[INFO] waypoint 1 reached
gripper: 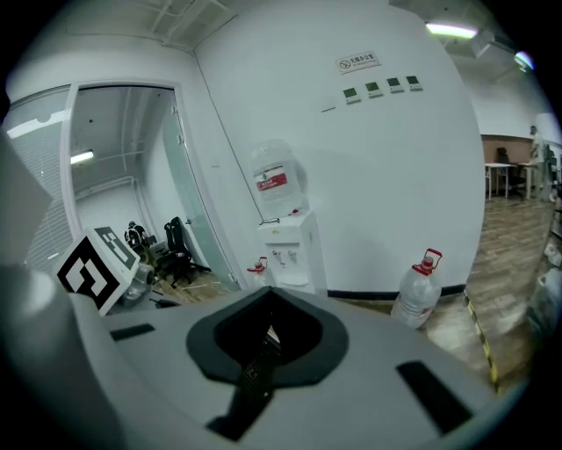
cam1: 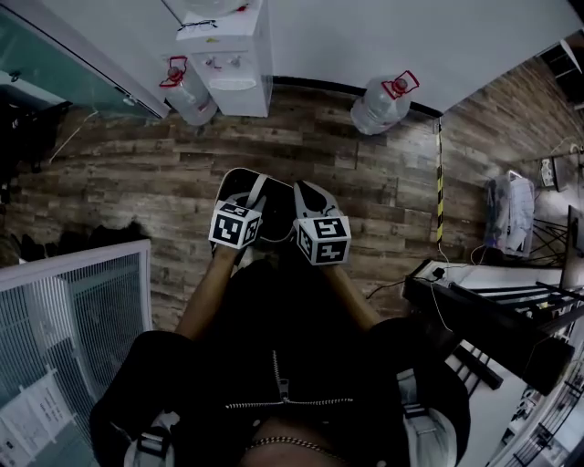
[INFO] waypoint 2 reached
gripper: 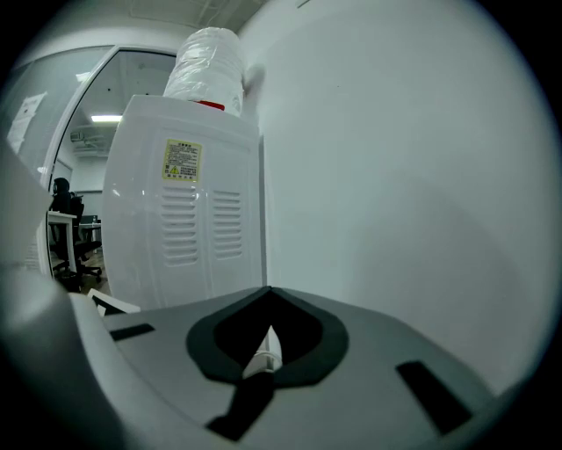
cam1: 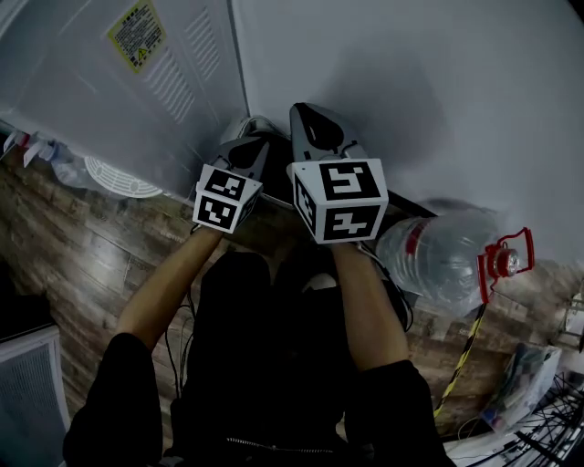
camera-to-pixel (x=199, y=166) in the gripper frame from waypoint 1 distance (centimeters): 92.8
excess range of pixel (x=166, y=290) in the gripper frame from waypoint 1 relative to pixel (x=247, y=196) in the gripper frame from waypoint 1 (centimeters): 73.0
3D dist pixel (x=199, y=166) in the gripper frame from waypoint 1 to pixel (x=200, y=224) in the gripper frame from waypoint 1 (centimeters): 55.3
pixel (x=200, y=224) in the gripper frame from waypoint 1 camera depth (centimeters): 119.6
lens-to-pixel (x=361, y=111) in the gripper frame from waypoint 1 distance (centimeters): 48.8
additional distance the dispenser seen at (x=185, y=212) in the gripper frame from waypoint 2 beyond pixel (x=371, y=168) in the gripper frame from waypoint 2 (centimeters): 6.3
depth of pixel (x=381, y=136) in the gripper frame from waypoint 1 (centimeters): 49.4
